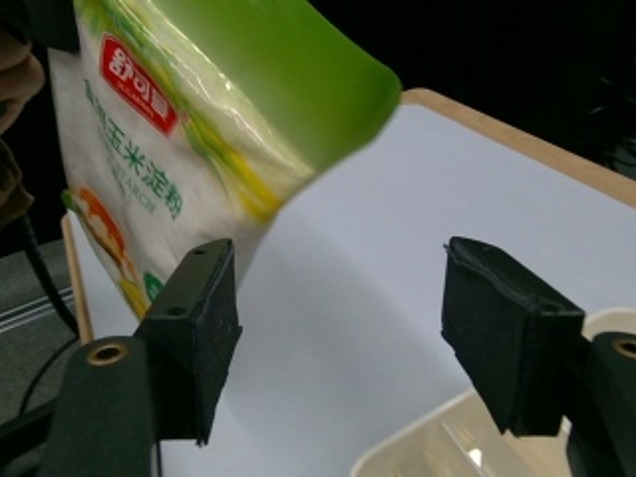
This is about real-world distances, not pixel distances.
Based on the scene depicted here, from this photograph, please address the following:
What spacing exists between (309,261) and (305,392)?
13.6 cm

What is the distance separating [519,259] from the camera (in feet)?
1.30

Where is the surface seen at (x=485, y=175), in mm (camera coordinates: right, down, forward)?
(192, -72, 501)

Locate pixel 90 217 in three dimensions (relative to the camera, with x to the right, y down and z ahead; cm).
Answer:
(-11.5, -1.1, 21.3)

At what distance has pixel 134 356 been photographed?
6.4cm

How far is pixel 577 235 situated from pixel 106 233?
0.41 m

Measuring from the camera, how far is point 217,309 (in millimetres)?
82

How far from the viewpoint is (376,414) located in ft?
0.97

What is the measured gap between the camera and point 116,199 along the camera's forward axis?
0.607 feet

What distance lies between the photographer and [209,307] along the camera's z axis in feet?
0.25

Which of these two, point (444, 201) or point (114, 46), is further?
point (444, 201)

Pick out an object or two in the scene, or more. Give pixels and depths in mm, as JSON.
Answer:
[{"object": "bag", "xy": [183, 110], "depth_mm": 136}]

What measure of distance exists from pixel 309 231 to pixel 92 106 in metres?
0.29

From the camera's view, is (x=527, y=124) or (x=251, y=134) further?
(x=527, y=124)

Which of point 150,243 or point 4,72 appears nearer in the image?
point 150,243

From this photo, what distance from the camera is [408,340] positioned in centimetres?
33.9

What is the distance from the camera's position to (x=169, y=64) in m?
0.13

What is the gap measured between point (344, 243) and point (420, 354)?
0.14m
